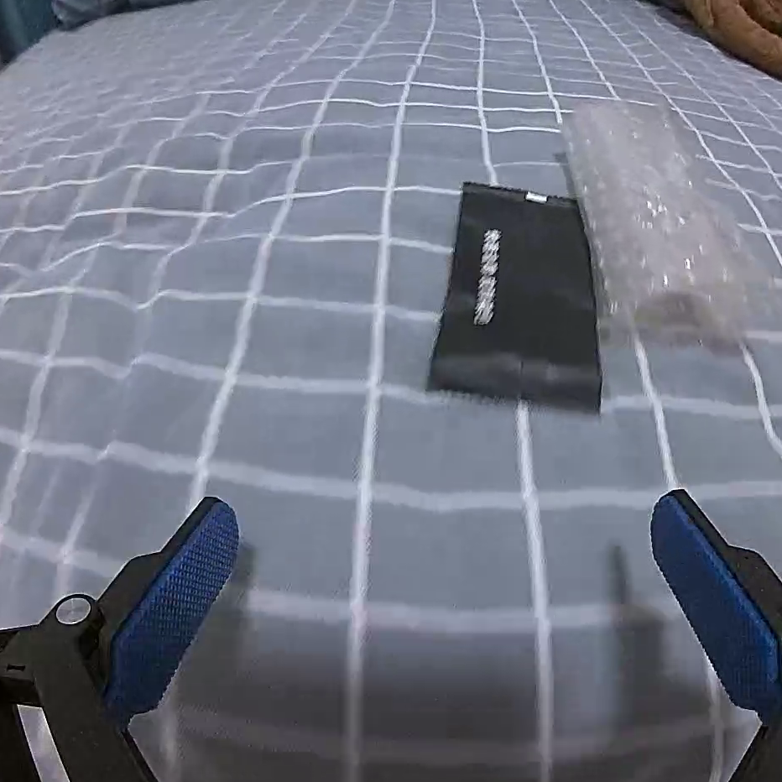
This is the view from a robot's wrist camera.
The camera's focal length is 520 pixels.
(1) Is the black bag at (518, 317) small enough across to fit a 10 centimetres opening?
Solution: yep
